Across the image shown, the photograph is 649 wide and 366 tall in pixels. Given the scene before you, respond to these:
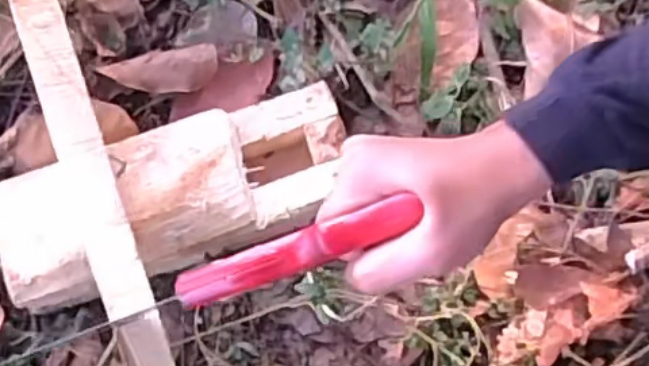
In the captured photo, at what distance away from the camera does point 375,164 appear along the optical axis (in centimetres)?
38.1

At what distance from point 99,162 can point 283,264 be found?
0.182 metres

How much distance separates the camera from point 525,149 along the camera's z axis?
1.246ft

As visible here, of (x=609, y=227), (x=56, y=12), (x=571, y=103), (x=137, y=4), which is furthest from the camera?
(x=137, y=4)

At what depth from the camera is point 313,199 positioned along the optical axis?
0.549 meters

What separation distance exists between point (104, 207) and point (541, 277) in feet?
1.025

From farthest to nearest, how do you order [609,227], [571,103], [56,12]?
[609,227] > [56,12] > [571,103]

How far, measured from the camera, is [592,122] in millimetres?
370

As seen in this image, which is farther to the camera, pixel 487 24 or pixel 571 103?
pixel 487 24

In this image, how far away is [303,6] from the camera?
2.021 ft

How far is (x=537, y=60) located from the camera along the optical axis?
0.584 meters

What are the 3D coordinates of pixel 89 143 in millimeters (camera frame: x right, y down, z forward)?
(-159, -27, 506)

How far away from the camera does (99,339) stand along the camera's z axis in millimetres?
558

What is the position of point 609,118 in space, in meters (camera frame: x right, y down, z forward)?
(0.135, -0.031, 0.368)

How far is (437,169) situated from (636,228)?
260 mm

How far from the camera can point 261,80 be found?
60.9 centimetres

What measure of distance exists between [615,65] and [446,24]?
0.268m

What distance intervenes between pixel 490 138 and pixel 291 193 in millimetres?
196

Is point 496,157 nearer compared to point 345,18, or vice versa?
point 496,157

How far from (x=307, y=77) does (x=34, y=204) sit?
0.228 m

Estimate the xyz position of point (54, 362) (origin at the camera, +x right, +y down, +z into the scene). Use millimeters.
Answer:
(-198, 132, 548)

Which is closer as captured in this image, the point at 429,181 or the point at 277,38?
the point at 429,181

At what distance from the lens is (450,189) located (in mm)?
372
